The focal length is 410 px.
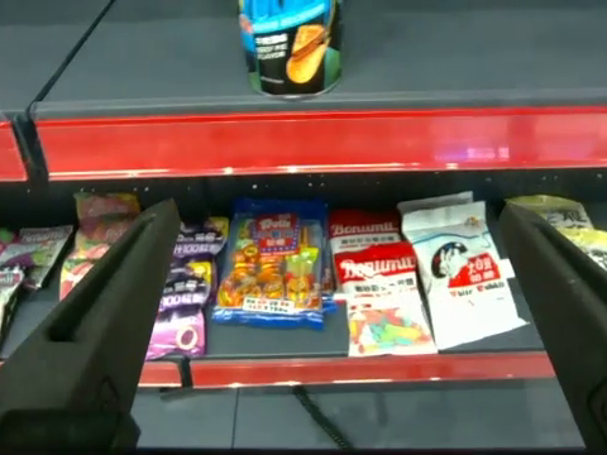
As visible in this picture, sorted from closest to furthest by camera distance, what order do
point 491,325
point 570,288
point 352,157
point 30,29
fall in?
1. point 570,288
2. point 352,157
3. point 30,29
4. point 491,325

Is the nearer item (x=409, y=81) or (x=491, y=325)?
(x=409, y=81)

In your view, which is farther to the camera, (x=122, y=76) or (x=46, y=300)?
(x=46, y=300)

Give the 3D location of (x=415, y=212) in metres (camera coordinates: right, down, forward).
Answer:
(0.182, -0.023, 0.675)

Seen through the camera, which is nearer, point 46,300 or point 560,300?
point 560,300

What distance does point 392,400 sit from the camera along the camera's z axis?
36.62 inches

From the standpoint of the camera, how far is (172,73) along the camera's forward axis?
30.5 centimetres

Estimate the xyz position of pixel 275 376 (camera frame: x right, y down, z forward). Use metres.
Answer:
(-0.042, 0.218, 0.603)

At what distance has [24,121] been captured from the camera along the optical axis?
0.941ft

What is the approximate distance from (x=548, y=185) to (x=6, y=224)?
3.321ft

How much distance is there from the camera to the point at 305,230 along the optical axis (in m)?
0.690

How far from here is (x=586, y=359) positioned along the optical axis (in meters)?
0.087

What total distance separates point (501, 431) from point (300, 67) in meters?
0.942

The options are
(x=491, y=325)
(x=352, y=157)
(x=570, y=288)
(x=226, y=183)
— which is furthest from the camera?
(x=226, y=183)

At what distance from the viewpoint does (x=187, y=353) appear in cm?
59.3

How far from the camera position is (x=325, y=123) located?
266 millimetres

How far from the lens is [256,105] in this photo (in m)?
0.269

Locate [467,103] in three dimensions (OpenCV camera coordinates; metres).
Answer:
(0.103, -0.078, 0.261)

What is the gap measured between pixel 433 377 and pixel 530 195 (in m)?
0.384

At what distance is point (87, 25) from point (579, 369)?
436mm

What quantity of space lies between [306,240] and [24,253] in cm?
48.5

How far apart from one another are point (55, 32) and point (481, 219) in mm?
614

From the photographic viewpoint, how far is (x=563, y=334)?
9.5 centimetres
